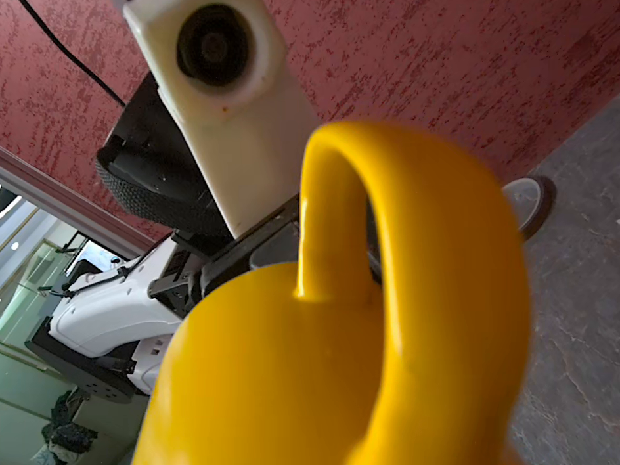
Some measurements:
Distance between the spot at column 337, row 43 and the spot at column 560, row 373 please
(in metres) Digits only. 0.422
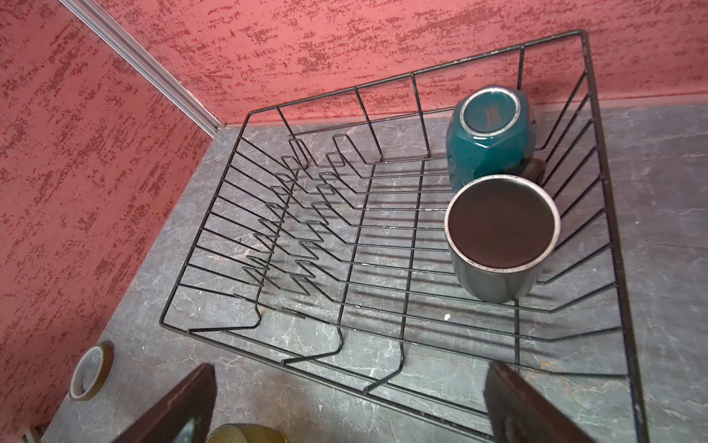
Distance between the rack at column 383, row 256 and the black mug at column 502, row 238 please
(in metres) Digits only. 0.183
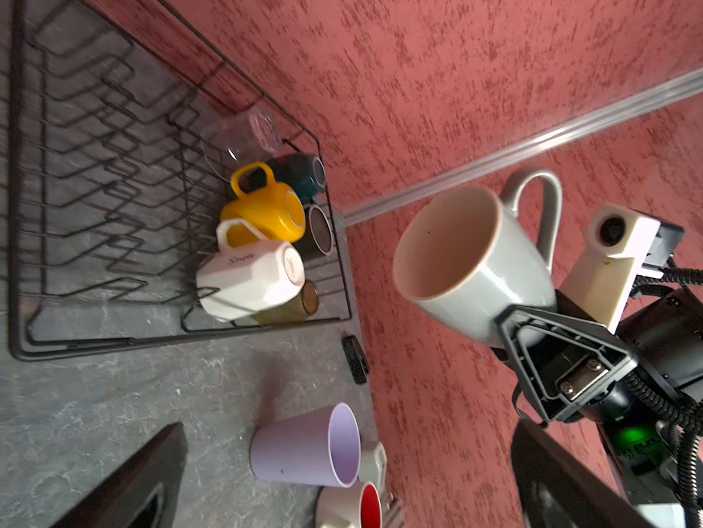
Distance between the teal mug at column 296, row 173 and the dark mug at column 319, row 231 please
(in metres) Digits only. 0.093
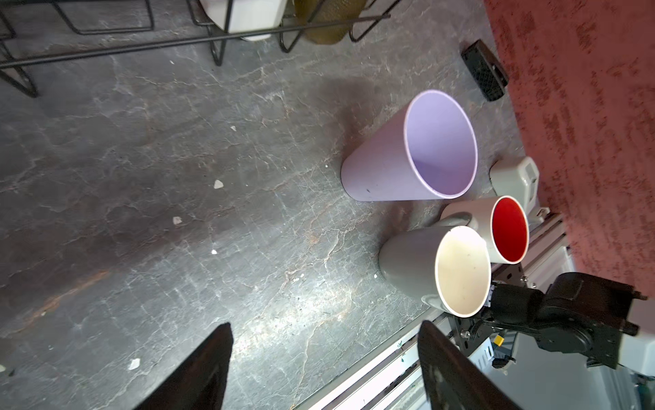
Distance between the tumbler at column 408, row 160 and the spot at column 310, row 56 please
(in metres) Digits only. 0.207
